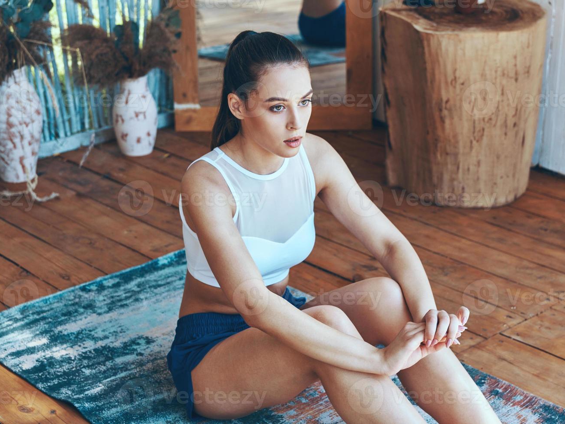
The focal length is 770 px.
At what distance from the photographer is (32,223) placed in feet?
9.61

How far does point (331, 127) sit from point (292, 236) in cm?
216

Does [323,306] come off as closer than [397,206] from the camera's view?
Yes

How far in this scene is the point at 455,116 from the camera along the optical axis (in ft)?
9.28

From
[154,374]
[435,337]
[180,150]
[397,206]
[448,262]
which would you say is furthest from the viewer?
[180,150]

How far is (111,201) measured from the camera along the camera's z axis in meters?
3.12

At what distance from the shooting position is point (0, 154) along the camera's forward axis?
3.23m

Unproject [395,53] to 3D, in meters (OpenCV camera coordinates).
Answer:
(0.44, -0.61, 2.95)

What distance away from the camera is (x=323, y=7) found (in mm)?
3649

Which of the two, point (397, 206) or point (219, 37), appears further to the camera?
point (219, 37)

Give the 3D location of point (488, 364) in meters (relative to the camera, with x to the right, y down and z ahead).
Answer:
(0.54, 0.40, 2.01)

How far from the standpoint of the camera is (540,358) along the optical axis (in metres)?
2.03

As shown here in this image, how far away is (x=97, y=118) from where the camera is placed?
378 centimetres

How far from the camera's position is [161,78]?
3.92m

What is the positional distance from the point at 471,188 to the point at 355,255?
63 centimetres

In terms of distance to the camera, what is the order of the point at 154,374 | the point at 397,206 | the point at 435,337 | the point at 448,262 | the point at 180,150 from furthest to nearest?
1. the point at 180,150
2. the point at 397,206
3. the point at 448,262
4. the point at 154,374
5. the point at 435,337

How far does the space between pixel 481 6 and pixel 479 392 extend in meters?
1.81

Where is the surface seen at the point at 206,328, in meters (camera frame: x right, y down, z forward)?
(-0.17, 0.26, 1.70)

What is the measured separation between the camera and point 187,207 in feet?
5.20

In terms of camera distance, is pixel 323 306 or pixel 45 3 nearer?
pixel 323 306

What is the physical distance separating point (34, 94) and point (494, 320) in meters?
2.10

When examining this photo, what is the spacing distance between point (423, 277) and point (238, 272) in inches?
17.2

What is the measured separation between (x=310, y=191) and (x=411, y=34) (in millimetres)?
1287
